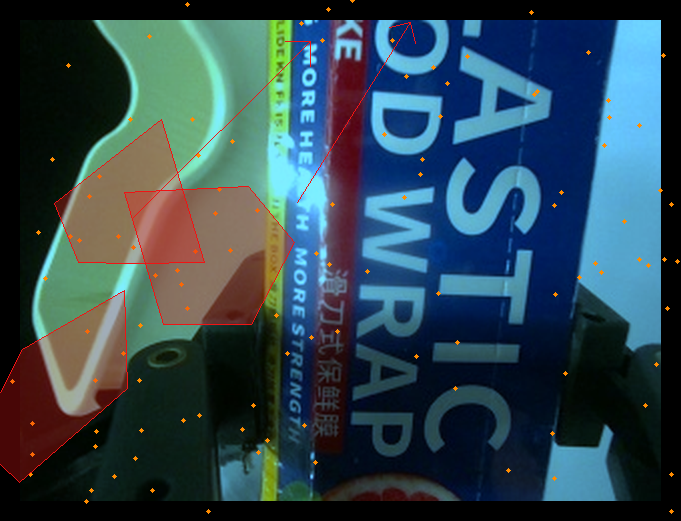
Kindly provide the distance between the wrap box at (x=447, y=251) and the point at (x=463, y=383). about 0.023 meters
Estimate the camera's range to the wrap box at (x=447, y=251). about 0.070 meters
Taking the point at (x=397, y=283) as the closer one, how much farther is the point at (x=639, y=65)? about 0.161 meters
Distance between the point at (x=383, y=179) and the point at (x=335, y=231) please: about 0.011 meters
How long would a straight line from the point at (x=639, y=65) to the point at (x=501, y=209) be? about 0.235 meters
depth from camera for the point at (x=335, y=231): about 0.069 meters
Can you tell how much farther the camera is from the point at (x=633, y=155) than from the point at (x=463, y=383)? about 0.151 meters
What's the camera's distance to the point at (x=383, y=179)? about 0.068 meters
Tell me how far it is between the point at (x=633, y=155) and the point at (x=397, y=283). about 0.220 meters
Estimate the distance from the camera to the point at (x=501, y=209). about 0.069 meters
